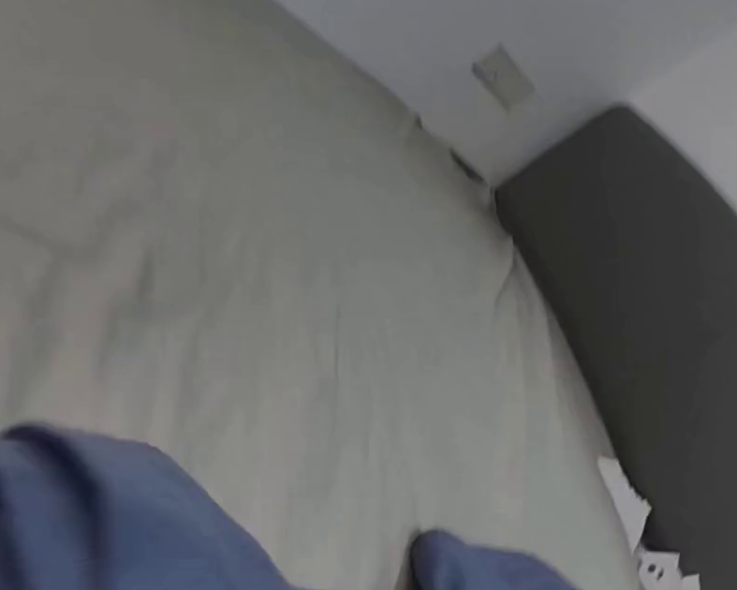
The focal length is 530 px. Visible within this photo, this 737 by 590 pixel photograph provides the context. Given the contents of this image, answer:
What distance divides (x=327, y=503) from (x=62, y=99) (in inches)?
10.60

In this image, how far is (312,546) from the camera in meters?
0.209

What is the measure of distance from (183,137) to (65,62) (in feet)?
0.314

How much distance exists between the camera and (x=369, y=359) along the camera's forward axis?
354mm

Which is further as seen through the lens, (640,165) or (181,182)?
(640,165)

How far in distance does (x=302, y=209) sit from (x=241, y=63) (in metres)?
0.255

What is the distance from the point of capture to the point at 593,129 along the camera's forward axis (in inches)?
54.71

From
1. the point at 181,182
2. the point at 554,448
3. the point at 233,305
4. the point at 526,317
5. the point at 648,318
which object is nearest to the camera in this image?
the point at 233,305

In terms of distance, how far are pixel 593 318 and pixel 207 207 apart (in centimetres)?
101.1

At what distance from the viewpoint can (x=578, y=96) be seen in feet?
4.641

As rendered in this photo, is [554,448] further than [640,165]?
No

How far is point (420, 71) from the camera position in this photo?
1.310 metres

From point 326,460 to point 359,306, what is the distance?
0.511ft

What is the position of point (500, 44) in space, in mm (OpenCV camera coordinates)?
(355, -645, 1288)

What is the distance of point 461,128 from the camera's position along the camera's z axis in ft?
4.738

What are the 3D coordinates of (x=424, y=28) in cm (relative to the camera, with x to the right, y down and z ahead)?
(16.2, -65.1, 123.3)

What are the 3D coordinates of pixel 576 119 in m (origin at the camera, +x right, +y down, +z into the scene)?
(0.602, -0.520, 1.460)

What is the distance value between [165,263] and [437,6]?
3.951ft

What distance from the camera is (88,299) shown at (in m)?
0.195

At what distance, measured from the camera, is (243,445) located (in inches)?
8.40

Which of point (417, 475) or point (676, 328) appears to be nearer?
point (417, 475)

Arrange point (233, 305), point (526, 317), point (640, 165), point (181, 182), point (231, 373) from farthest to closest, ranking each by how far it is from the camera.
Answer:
1. point (640, 165)
2. point (526, 317)
3. point (181, 182)
4. point (233, 305)
5. point (231, 373)

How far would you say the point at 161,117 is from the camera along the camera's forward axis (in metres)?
0.342
